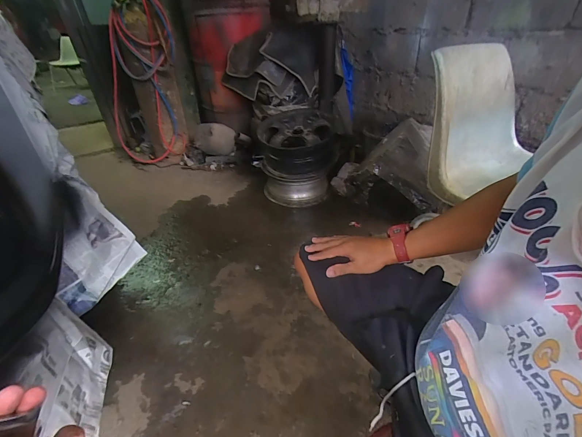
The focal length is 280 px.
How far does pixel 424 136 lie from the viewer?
1.175m

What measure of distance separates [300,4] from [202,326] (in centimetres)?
151.9

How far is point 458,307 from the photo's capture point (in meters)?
0.349

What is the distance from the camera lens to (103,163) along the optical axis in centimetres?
196.1

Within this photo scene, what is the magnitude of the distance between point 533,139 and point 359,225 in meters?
0.929

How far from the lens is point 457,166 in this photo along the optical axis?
91.0 cm

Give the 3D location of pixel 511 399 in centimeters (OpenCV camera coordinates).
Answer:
(20.7, 16.9, 26.7)

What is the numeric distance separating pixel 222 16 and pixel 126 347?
1.704 meters

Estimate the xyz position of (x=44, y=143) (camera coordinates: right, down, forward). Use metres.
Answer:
(-0.548, -0.168, 0.633)

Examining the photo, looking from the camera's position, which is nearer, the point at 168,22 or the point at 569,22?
the point at 569,22

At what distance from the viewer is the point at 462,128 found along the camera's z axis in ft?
2.852

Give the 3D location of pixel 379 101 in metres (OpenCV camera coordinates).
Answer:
(0.587, -0.770, 1.881)

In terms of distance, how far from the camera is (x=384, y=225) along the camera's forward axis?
1.295 meters

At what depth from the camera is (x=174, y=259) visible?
119.5 centimetres

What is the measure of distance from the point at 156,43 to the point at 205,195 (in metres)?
0.884

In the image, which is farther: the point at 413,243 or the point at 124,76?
the point at 124,76

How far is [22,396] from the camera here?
0.761ft

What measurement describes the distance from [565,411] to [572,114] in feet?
0.779

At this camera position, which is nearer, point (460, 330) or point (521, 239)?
point (521, 239)

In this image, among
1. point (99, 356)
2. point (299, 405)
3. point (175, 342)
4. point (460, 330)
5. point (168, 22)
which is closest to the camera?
point (460, 330)

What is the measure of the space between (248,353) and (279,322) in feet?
0.451

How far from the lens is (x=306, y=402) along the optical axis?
0.736 meters

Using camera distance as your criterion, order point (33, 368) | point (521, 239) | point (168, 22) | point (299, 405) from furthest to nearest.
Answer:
1. point (168, 22)
2. point (299, 405)
3. point (33, 368)
4. point (521, 239)
